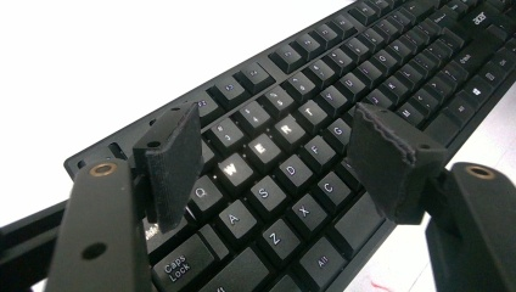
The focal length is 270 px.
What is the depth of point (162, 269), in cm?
10.5
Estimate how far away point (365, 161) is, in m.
0.095
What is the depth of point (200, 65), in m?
0.182
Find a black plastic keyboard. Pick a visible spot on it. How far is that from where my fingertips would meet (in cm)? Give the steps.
Where the fingertips would meet: pixel (269, 134), depth ≈ 10.8 cm
Black plastic keyboard: pixel (281, 230), depth ≈ 12.0 cm
Forward = object depth - fingertip depth = 12.0 - 10.8 = 1.2 cm
Right of the fingertips ≈ 0.6 cm
Down from the fingertips ≈ 4.3 cm
Distance = sqrt(forward^2 + right^2 + down^2) = sqrt(1.2^2 + 0.6^2 + 4.3^2) = 4.5 cm
